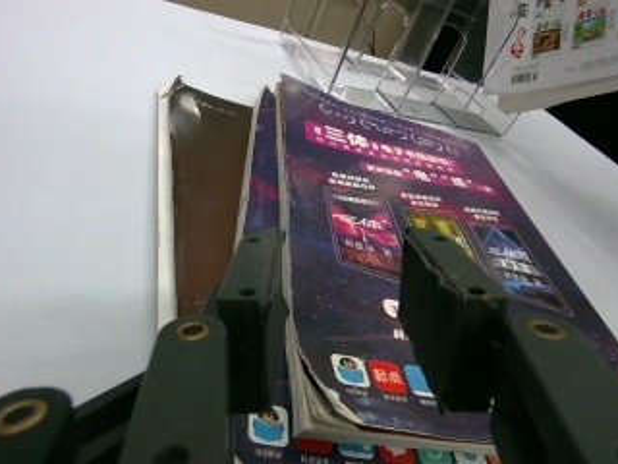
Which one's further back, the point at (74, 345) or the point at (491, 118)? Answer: point at (491, 118)
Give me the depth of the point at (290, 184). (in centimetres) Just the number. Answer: 21.9
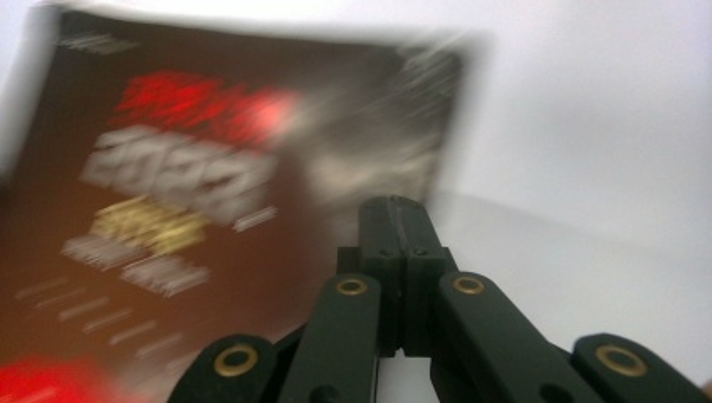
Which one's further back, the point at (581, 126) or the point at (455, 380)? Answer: point at (581, 126)
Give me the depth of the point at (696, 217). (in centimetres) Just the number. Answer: 9.6
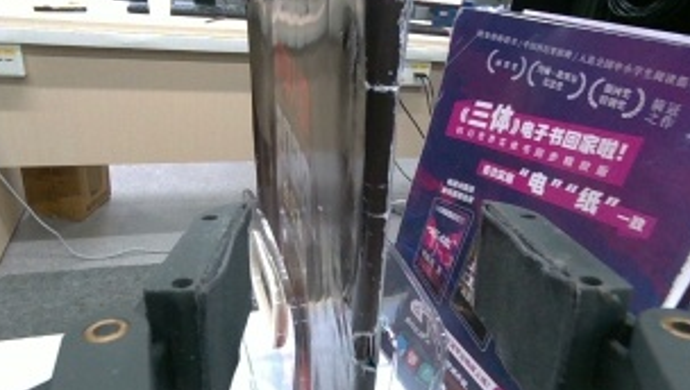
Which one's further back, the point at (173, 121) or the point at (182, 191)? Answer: point at (182, 191)
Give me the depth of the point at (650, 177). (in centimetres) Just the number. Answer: 21.7
